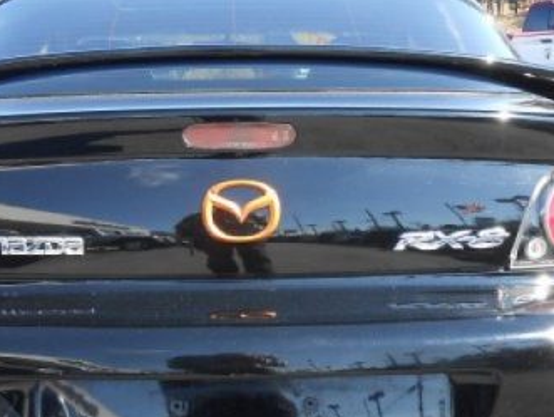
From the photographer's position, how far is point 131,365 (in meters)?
1.60

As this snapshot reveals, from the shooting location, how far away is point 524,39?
17.0m

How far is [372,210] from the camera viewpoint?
173cm

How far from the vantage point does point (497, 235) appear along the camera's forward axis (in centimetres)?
176

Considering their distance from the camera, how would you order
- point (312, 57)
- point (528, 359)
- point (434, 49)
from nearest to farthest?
1. point (528, 359)
2. point (312, 57)
3. point (434, 49)

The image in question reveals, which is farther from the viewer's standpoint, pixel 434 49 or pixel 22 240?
pixel 434 49

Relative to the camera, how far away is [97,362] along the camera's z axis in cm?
160

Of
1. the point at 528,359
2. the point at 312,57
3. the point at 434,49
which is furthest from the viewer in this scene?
the point at 434,49

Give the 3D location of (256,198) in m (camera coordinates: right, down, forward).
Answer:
(-0.04, -0.02, 1.71)

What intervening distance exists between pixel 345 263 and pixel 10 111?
0.70 m

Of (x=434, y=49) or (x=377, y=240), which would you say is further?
(x=434, y=49)

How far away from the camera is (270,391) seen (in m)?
1.62

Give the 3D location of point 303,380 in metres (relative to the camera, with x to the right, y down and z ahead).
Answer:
(0.05, 0.30, 1.62)

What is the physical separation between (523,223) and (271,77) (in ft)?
1.90

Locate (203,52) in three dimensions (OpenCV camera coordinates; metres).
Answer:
(-0.16, -0.33, 1.99)

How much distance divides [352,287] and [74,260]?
51cm

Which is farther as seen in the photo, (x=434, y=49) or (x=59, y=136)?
(x=434, y=49)

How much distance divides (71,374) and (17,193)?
36 cm

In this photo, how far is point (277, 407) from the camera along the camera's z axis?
1.62 meters

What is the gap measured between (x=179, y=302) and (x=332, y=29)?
1211 mm

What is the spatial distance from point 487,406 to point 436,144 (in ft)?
1.61

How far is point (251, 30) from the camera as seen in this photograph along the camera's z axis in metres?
2.54

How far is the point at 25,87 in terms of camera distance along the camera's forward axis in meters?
1.90
